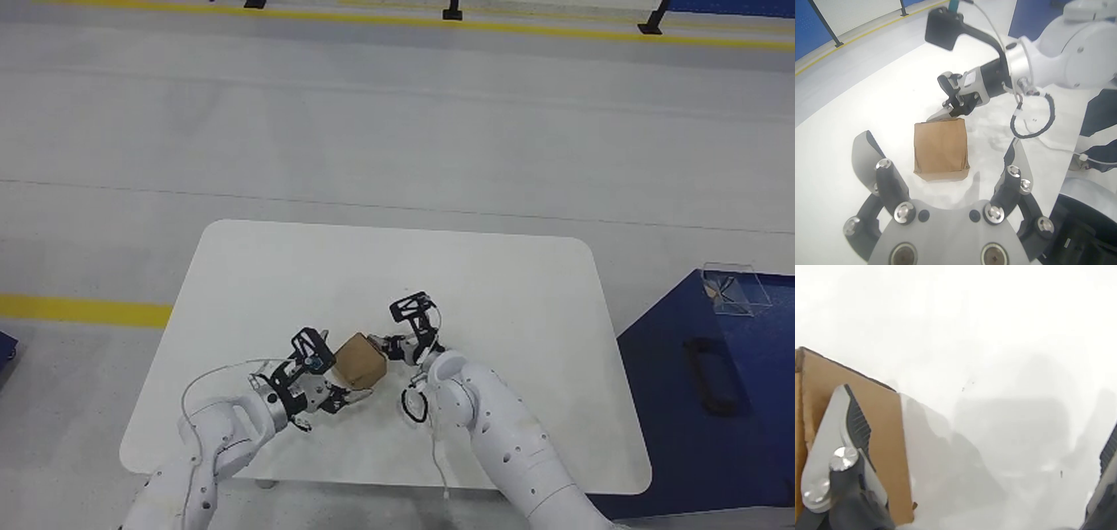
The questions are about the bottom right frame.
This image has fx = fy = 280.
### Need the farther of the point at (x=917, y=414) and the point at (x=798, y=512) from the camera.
point at (x=917, y=414)

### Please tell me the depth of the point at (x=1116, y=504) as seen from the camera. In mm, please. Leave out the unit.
66

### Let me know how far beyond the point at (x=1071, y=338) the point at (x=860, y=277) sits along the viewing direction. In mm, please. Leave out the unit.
65

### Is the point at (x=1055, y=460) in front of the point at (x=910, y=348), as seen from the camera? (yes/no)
yes

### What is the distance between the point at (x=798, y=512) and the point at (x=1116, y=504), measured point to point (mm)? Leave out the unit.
101

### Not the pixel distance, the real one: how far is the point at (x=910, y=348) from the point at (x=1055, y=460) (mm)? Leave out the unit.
125

